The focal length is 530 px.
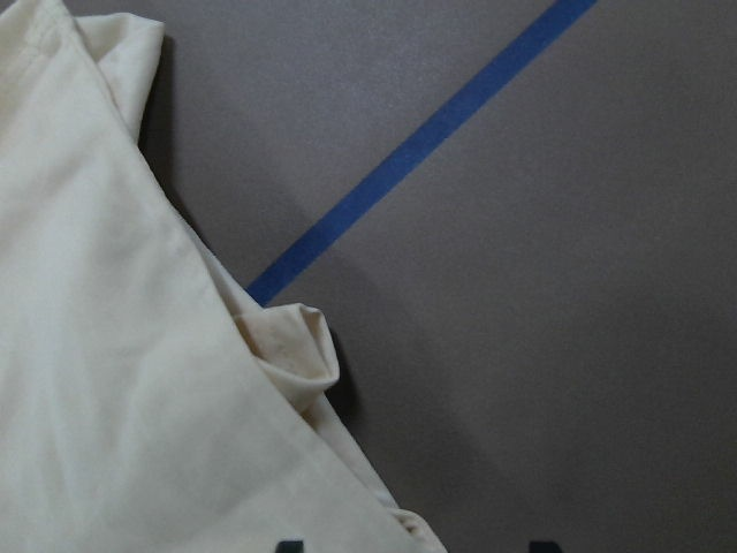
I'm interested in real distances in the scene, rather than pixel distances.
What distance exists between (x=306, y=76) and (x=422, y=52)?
44 millimetres

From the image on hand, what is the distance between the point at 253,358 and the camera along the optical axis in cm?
16.8

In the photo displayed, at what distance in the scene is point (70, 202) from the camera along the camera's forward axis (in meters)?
0.201

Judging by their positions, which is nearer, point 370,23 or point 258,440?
point 258,440

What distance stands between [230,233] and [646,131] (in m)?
0.148

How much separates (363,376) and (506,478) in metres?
0.056

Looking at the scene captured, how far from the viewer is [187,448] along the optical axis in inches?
6.64

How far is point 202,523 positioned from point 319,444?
0.048 m

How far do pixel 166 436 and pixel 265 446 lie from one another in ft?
0.106

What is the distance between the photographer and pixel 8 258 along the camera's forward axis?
0.213 m

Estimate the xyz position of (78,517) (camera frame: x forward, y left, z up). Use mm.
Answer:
(177, 97, -81)

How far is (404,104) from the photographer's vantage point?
19.2cm

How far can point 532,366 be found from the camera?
0.169 m

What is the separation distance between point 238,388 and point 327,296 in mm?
44

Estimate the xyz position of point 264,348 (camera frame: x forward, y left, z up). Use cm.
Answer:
(17.3, 3.4, -2.4)

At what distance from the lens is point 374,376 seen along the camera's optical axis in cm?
18.1

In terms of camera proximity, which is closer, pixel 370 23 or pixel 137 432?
pixel 137 432

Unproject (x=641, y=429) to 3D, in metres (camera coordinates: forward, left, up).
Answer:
(0.159, -0.082, -0.046)

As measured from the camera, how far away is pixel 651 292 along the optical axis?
0.538ft

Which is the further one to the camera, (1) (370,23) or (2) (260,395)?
(1) (370,23)

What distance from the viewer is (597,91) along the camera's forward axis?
6.95 inches
